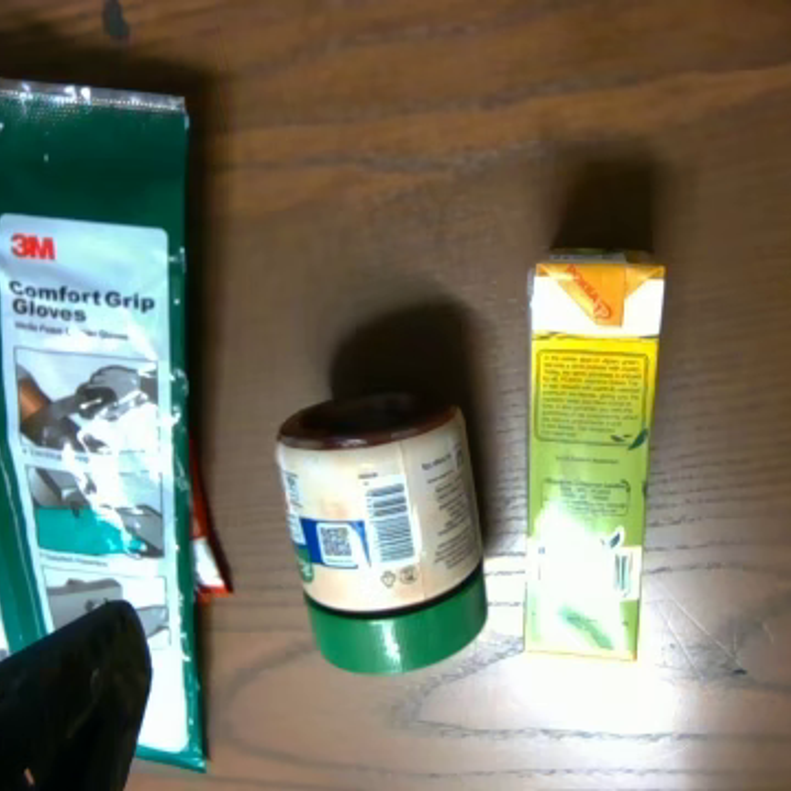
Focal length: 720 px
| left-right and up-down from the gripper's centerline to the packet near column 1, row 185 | left 171 mm / up 35 mm |
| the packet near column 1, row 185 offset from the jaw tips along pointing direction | 180 mm |
